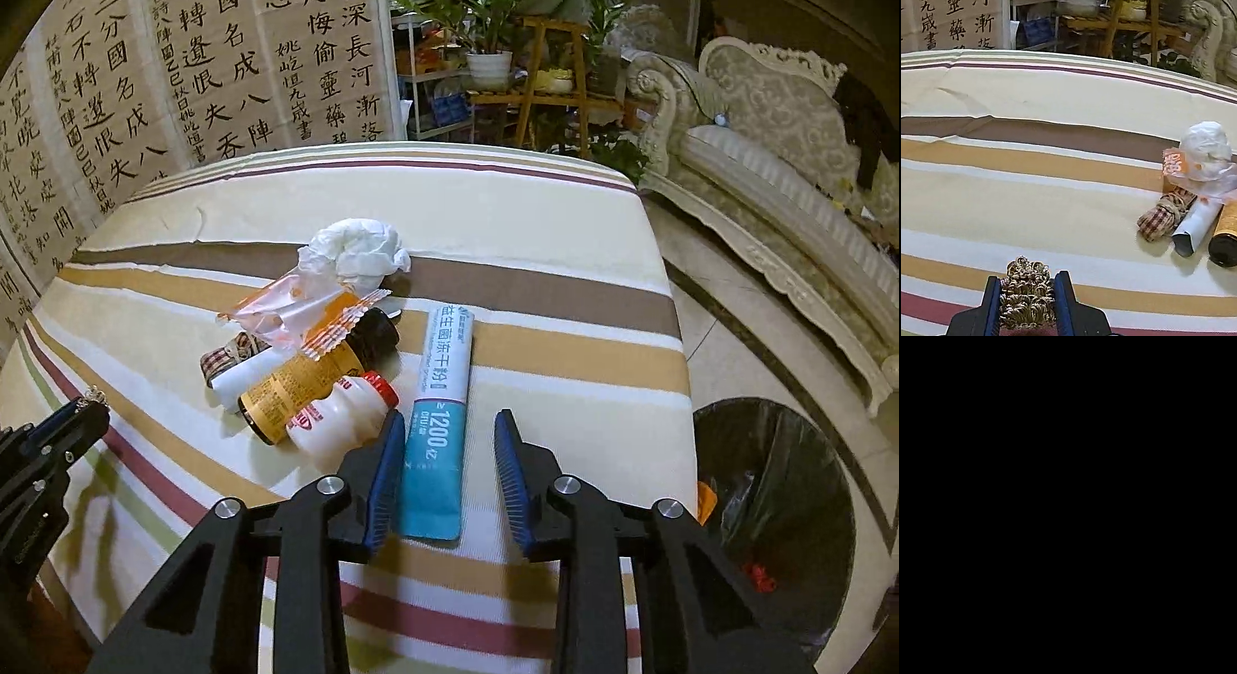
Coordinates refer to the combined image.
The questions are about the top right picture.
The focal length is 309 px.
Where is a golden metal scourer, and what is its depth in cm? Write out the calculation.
Location: (1026, 293)
Edges: (1027, 258), (1027, 329)
Apparent span = 329 - 258 = 71 px
True span: about 2.8 cm
Depth = focal length * true span / apparent span = 309 * 2.8 / 71 = 12.2 cm
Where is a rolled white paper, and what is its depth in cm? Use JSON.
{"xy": [1195, 223], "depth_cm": 15.2}
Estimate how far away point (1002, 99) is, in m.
0.27
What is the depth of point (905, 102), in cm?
26.9
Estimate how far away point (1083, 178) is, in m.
0.20
